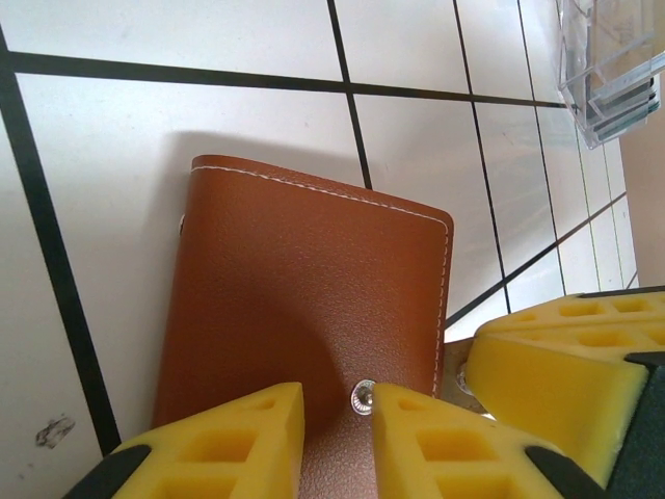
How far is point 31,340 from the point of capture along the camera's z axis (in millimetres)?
76

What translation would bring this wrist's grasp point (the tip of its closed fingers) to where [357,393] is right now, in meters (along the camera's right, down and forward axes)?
(0.005, 0.001, 0.008)

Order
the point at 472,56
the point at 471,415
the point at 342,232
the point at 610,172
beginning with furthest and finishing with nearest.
1. the point at 610,172
2. the point at 472,56
3. the point at 342,232
4. the point at 471,415

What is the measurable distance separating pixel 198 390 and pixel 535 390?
0.075m

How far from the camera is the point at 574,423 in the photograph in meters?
0.085

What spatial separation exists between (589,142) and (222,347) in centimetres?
40.5

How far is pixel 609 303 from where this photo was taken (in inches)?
4.40

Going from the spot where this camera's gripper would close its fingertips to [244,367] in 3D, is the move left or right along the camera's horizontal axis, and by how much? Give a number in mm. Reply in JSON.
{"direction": "left", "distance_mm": 20}

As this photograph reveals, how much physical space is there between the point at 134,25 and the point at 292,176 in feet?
0.163

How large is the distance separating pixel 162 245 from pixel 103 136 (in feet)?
0.086

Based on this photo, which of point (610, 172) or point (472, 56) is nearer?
point (472, 56)

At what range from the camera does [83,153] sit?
0.084m

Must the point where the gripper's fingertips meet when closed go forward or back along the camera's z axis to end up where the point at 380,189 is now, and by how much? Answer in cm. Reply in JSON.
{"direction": "forward", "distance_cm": 5.9}

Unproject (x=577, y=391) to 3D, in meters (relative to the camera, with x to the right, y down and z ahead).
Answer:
(0.051, 0.029, 0.085)

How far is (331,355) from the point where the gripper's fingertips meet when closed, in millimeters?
11

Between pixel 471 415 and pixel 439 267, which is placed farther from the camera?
pixel 439 267

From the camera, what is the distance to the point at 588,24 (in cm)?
33.6

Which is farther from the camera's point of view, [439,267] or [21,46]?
[439,267]

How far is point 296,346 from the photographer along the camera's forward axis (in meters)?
0.094

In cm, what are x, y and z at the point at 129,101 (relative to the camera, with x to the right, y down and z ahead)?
(-4.5, -3.4, 9.1)

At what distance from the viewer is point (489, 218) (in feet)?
0.713

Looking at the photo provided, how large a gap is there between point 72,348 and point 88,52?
0.202ft

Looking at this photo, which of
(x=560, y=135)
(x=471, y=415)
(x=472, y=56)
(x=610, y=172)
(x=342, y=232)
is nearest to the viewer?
(x=471, y=415)

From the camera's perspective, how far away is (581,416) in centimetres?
8.4

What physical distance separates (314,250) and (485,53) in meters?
0.196

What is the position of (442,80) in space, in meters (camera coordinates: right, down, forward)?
(0.053, -0.081, 0.193)

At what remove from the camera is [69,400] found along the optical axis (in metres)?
0.079
